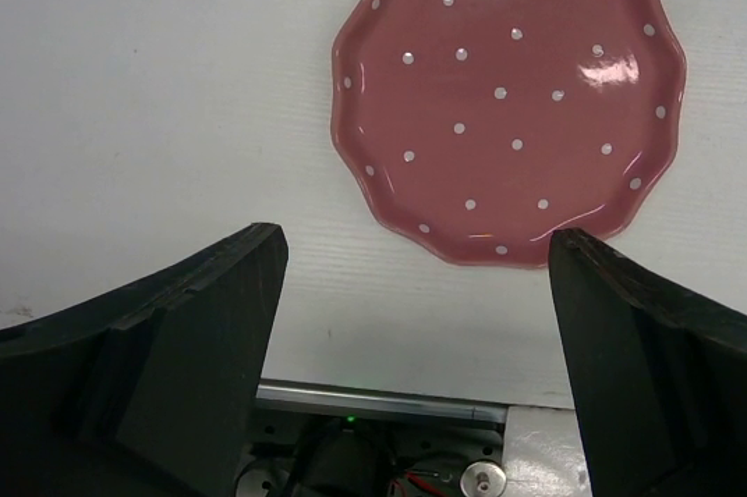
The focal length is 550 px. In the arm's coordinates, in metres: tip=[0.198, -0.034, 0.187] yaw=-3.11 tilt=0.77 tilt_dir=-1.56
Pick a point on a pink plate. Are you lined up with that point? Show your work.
Pink plate: pixel (510, 88)
Spot straight below the gripper: (420, 171)
Gap right in the picture ≈ 0.051 m
Gap up in the picture ≈ 0.047 m
Picture right, in the arm's axes = (cos(yaw), sin(yaw)) = (cos(-3.11), sin(-3.11)) = (-1.000, -0.032)
Picture up, in the arm's axes = (-sin(yaw), cos(yaw)) = (0.032, -1.000)
Move = gap right × picture right + gap up × picture up = 0.051 × (-1.000, -0.032) + 0.047 × (0.032, -1.000) = (-0.049, -0.049) m
Target = tip + move = (0.198, -0.034) + (-0.049, -0.049) = (0.149, -0.083) m
Distance to move = √((-0.049)² + (-0.049)²) = 0.069 m
Lined up (within 0.02 m)? 0.069 ≥ 0.02, so no
